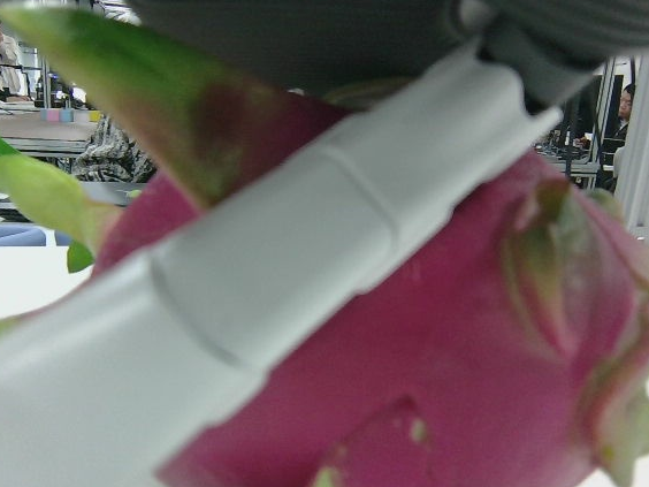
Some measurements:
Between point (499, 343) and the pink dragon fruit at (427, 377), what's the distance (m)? Close to 0.013 meters.
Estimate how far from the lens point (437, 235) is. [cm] Maybe 8.6 centimeters.
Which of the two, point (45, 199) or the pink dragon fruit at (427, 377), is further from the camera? Probably point (45, 199).
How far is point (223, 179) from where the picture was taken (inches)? That's 3.2 inches.
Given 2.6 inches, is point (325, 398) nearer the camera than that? Nope.
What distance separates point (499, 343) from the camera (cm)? 8.4 centimeters from the camera.
